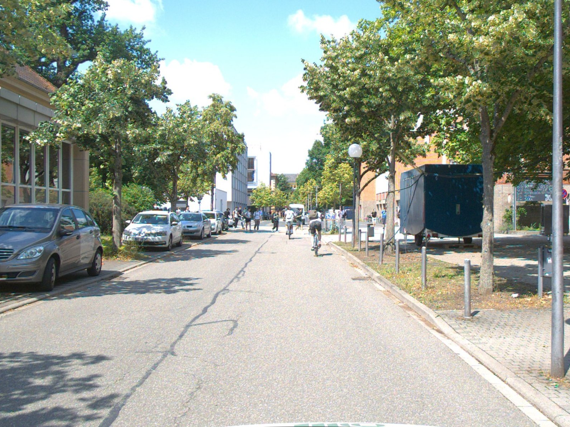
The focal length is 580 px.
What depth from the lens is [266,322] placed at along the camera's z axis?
7.86 m

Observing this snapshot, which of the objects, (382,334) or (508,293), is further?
(508,293)

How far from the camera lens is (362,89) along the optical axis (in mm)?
17682

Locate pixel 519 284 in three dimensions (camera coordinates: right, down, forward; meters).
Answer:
(4.36, 1.26, 10.52)

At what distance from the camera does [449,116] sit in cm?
1749

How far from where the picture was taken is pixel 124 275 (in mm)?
14511

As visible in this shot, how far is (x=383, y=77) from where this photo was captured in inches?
645

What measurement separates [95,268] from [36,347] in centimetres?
732

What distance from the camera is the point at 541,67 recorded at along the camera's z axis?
8946mm

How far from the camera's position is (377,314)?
28.5 feet

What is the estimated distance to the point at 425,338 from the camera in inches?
274

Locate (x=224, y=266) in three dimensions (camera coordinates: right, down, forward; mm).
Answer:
(-1705, 1439, 16411)

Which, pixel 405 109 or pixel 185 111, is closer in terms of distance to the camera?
pixel 405 109

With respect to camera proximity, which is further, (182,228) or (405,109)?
(182,228)

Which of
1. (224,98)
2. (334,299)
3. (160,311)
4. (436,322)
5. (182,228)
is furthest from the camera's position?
(224,98)

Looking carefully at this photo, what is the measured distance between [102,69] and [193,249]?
26.5 ft

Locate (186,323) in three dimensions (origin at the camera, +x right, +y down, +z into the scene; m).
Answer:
(-1.36, 1.45, 8.01)

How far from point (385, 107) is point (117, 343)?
12.5m

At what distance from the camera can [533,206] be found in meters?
37.7

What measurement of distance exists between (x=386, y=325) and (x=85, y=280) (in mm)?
7803

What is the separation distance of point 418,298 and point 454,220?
1206 cm

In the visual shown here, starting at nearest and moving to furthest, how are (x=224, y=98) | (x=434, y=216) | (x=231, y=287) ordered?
(x=231, y=287)
(x=434, y=216)
(x=224, y=98)

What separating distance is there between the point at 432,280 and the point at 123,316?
6.43 m
